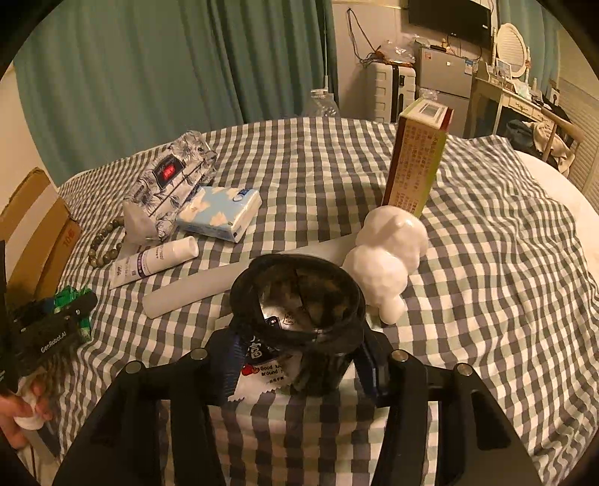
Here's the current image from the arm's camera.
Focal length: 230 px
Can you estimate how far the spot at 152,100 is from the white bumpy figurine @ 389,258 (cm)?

About 132.3 cm.

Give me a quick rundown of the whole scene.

A black gripper is over a table covered with a black and white checked cloth, with a dark open-topped container between its jaws. Around it are a white figurine, an upright box, a tube, a blue packet and a beaded bracelet. Green curtains, a suitcase and a dressing table with a mirror are in the background, and part of a hand shows at the lower left.

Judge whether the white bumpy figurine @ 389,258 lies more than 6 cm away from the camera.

yes

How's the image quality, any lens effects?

Wide-angle distortion, slightly soft, dark corners

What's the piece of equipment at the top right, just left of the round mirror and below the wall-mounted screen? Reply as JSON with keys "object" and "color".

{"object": "small fridge-like cabinet", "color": "grey"}

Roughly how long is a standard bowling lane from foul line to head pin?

About 18 m (60 ft)

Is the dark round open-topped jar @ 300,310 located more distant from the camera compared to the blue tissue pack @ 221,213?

no

